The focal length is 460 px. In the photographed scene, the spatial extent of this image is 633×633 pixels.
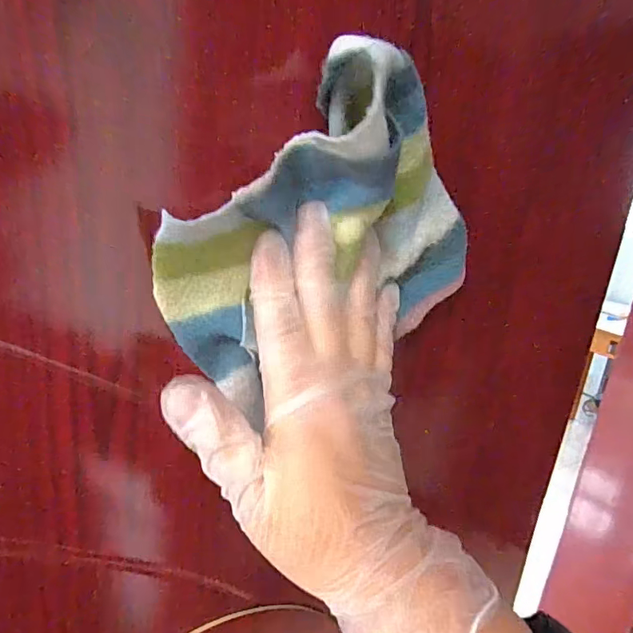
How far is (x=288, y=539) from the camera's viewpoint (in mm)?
171

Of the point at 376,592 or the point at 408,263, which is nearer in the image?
the point at 376,592

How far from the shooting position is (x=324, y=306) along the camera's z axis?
20.4 centimetres

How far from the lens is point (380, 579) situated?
17.1 cm

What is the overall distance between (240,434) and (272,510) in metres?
0.030

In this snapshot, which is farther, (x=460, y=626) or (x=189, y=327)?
(x=189, y=327)

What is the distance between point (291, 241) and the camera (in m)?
0.206

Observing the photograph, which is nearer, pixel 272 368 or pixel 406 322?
pixel 272 368

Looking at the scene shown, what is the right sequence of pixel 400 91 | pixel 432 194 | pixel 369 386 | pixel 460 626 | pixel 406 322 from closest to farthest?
pixel 460 626 < pixel 400 91 < pixel 369 386 < pixel 432 194 < pixel 406 322

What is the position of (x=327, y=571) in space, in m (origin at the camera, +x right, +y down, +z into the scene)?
(0.004, 0.095, 0.172)

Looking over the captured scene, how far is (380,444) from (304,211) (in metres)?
0.109

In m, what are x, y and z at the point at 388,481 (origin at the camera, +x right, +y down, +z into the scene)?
(0.031, 0.071, 0.198)

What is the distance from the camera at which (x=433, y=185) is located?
23.7cm

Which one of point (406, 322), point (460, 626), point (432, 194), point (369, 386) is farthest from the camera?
point (406, 322)

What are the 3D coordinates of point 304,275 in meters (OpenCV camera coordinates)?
(-0.005, -0.018, 0.204)

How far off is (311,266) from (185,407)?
8.0cm

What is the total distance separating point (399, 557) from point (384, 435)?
0.170 feet

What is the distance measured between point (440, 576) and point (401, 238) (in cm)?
15.0

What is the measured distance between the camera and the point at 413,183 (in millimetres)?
221

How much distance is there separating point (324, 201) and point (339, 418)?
95 millimetres

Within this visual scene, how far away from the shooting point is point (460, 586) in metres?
0.176

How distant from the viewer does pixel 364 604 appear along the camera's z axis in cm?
17.0

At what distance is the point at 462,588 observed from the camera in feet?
0.574
